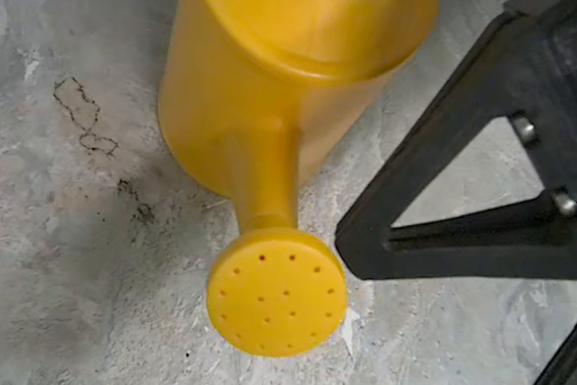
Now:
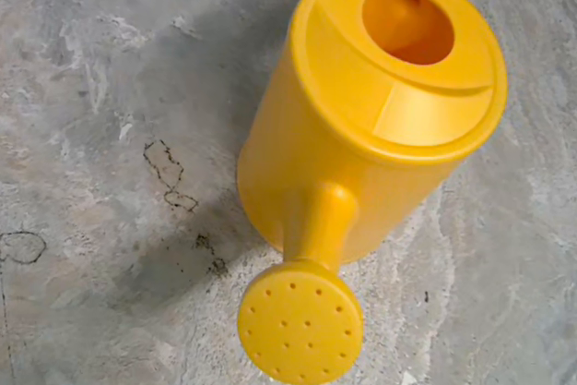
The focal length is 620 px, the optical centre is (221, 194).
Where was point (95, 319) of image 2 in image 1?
[8, 281]
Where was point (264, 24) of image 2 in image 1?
out of view
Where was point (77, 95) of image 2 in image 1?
out of view
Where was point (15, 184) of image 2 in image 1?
out of view
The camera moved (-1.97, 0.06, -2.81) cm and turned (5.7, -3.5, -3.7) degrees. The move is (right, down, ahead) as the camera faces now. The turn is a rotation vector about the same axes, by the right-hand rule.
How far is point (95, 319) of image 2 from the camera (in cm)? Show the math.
In image 1: (8, 281)
Lens distortion: small, but non-square pixels can throw off triangulation
Estimated depth ≈ 31.5 cm
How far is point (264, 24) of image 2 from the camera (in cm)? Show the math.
In image 1: out of view, so can't triangulate
Estimated depth ≈ 40.5 cm
